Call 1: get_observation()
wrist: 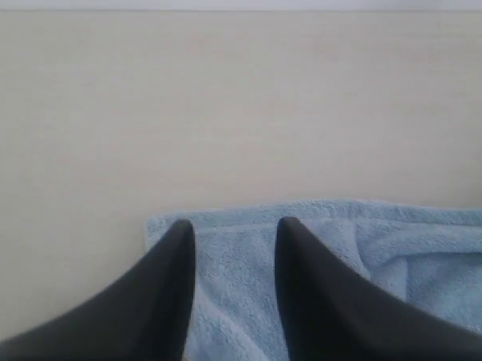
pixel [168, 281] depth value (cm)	8.0
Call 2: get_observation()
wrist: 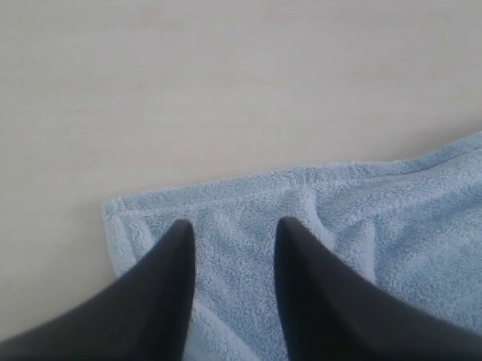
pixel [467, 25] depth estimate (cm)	51.6
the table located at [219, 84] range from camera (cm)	46.9
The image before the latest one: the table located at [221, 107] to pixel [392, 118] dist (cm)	20.4
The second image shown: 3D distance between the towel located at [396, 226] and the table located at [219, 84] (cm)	25.3
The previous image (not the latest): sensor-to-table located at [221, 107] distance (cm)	48.4
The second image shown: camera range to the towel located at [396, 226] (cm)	37.3
